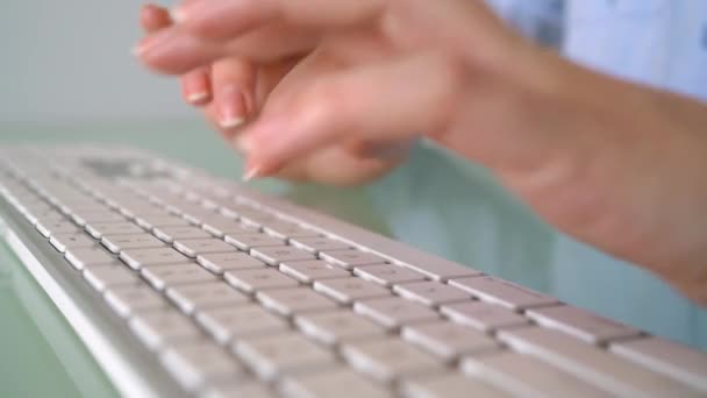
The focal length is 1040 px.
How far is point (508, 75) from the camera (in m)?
0.183
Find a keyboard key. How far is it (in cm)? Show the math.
Location: (580, 324)
Opposite edges: (526, 312), (637, 334)
Size in pixels = √((637 - 526)² + (334 - 312)²) = 113 px
True size ≈ 2.1 cm
Depth = focal length × true size / size in pixels = 1040 × 2.1 / 113 = 19.3 cm
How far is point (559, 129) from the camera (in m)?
0.188
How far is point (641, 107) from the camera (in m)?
0.198
